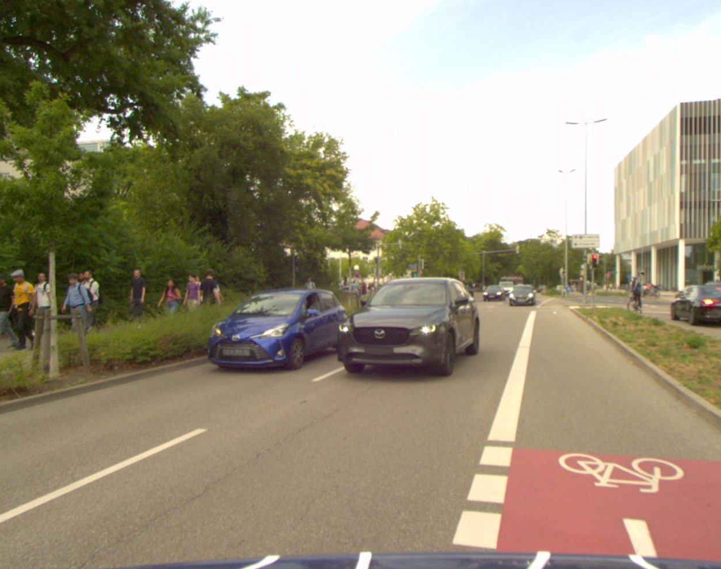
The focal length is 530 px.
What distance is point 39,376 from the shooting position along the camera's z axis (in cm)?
789

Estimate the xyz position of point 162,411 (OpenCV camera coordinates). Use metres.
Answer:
(-2.74, 1.75, 7.28)

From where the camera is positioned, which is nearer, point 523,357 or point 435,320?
point 435,320

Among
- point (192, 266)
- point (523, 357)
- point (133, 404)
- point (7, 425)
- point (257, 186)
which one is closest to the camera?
point (7, 425)

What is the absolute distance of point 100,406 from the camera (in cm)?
767

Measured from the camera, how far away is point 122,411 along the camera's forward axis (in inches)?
290

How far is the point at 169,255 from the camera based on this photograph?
21440 millimetres

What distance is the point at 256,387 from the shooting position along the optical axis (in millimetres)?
8813

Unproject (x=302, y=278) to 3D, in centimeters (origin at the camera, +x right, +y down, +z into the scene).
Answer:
(-368, -36, 3306)

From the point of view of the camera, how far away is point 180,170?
24869mm

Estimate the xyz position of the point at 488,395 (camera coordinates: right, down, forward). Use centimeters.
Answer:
(187, 163, 767)

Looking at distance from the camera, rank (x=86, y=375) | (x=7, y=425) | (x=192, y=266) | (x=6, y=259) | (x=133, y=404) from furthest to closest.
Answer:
(x=192, y=266)
(x=6, y=259)
(x=86, y=375)
(x=133, y=404)
(x=7, y=425)

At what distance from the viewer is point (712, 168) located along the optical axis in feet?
248

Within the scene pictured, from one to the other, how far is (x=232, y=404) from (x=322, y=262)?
1088 inches

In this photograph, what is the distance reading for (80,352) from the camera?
28.5 ft

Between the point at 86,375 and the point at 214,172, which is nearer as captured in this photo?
the point at 86,375

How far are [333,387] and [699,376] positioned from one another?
18.9 feet

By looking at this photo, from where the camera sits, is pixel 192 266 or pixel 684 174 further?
pixel 684 174

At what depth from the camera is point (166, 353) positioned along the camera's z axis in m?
10.0

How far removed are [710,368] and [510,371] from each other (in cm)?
324

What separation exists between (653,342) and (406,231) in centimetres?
5377

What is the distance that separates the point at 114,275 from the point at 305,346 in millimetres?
10888

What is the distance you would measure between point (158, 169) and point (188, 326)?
18.0 meters
